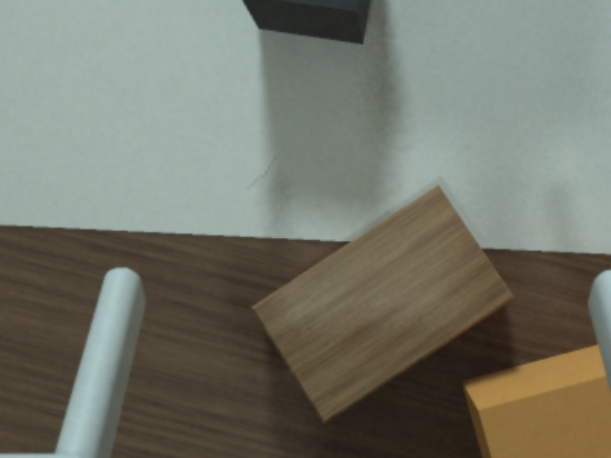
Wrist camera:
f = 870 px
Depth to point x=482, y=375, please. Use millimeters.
225 millimeters from the camera.
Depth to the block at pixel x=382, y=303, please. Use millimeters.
209 millimeters from the camera.
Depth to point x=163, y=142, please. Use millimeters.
238 millimeters from the camera.
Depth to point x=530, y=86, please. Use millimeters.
228 millimeters from the camera.
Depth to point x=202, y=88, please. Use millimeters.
238 millimeters from the camera.
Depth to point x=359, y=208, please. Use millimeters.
231 millimeters from the camera.
